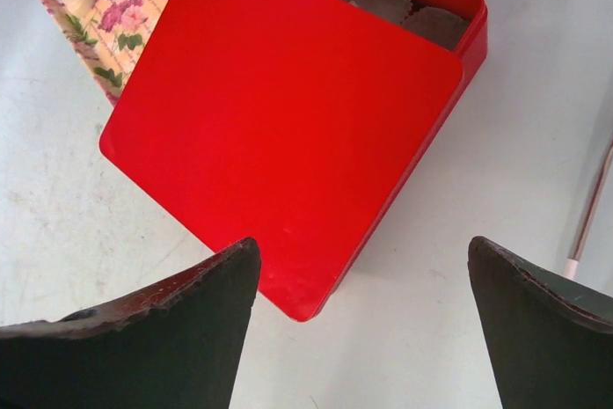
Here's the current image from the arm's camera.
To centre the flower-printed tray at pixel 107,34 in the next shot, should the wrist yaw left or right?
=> Left
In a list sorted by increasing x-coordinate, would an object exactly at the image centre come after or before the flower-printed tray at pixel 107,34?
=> After
